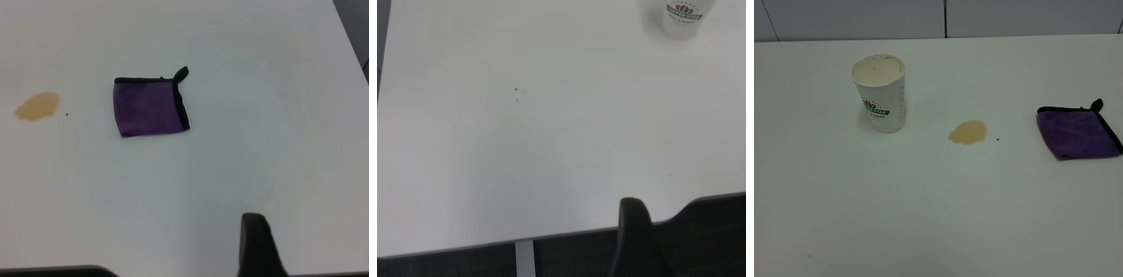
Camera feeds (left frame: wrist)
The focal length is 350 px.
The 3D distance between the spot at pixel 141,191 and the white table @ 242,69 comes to 29.1cm.
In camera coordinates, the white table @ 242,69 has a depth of 63.5cm.
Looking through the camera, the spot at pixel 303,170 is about 52.7cm away.
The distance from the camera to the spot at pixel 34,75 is 63.1cm.
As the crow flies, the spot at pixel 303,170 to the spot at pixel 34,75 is 48.4cm.
